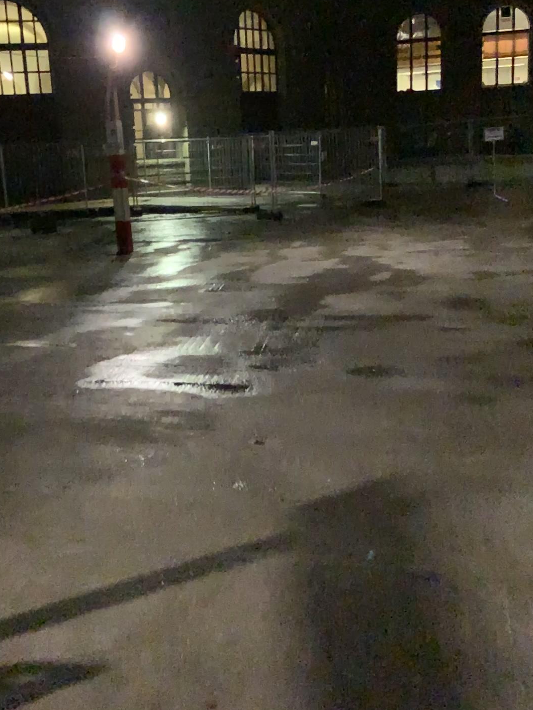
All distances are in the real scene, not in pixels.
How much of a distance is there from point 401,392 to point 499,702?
2.50 m

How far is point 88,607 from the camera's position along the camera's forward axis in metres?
2.35

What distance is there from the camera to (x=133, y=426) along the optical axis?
3928 mm

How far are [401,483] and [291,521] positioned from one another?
526mm

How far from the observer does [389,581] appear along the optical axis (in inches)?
95.8

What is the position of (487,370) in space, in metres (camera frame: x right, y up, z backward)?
(1.27, -0.09, -4.68)

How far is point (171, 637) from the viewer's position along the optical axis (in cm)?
219

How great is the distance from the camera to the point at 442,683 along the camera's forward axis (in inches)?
78.1

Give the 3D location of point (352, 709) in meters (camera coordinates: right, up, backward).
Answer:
(0.19, -0.81, -1.90)

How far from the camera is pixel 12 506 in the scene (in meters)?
3.06

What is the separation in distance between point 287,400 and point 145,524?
1.57 m

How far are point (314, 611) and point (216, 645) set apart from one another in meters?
0.30

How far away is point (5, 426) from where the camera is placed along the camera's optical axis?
13.0ft

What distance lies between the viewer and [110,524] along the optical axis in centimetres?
286

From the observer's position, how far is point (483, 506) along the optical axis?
2.91 metres

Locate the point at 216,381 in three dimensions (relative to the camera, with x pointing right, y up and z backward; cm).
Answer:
(-29, -16, -469)
